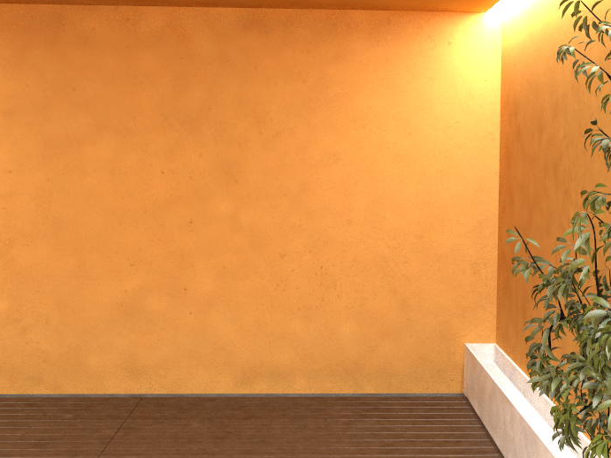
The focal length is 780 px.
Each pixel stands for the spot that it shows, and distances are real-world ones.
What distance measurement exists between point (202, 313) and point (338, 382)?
3.92ft

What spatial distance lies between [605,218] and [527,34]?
1921 mm

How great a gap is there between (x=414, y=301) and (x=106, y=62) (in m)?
3.01

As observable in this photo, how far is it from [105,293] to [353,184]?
2.10m

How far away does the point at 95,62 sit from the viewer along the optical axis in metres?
6.05

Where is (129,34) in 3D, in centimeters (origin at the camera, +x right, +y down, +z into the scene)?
(-134, -148, 602)

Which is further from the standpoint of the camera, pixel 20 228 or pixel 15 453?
pixel 20 228

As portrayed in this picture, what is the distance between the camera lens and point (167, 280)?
6189mm

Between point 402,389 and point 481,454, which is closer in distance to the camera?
point 481,454

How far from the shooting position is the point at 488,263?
20.1 ft

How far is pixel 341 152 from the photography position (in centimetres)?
608

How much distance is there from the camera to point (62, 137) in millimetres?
6102

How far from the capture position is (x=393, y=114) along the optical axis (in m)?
6.04

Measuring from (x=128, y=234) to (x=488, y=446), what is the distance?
309 cm

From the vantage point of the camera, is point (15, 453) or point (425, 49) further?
point (425, 49)

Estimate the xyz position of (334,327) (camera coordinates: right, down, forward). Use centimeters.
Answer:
(23, 77, 620)

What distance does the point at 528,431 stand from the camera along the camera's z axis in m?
4.31

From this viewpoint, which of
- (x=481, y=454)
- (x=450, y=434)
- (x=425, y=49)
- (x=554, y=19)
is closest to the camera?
(x=554, y=19)

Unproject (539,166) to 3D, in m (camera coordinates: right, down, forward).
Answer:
(1.50, -0.40, 4.94)

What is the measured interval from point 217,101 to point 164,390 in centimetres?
230

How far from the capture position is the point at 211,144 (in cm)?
609

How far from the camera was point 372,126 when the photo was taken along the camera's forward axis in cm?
605

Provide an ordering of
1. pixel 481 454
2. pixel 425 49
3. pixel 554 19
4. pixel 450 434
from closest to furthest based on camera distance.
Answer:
pixel 554 19, pixel 481 454, pixel 450 434, pixel 425 49
